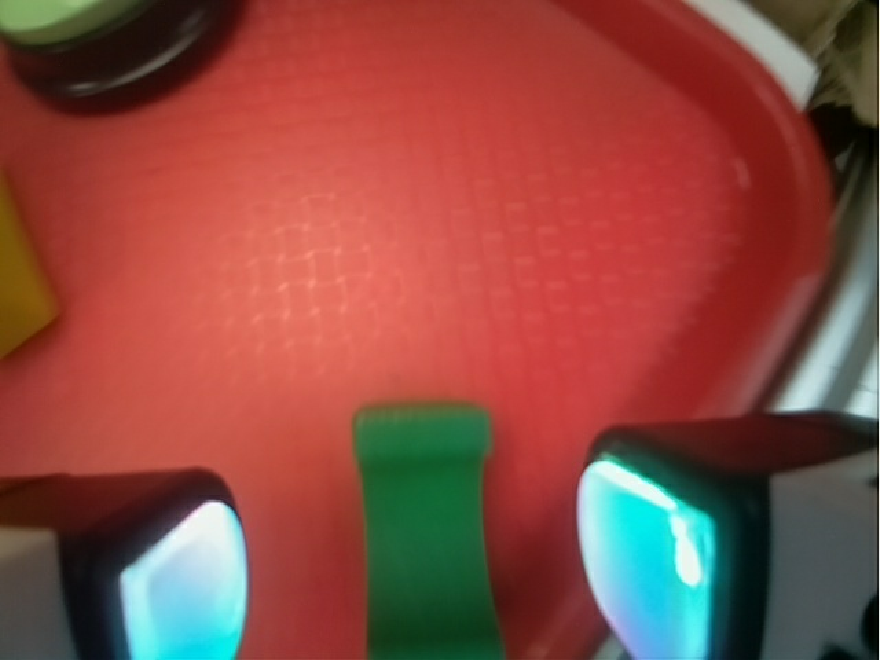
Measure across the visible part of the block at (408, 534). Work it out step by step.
True span ≈ 2.8 cm
Edges: (365, 537), (485, 530)
Apparent span = sqrt((485 - 365)^2 + (537 - 530)^2) = 120 px
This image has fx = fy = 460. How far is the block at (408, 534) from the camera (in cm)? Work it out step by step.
Distance from the camera = focal length * true span / apparent span = 460 * 2.8 / 120 = 10.7 cm
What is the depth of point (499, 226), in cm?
13.3
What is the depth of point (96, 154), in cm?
13.5
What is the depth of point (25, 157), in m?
0.13
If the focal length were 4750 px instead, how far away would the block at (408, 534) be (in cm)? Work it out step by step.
Distance from the camera = focal length * true span / apparent span = 4750 * 2.8 / 120 = 110.8 cm
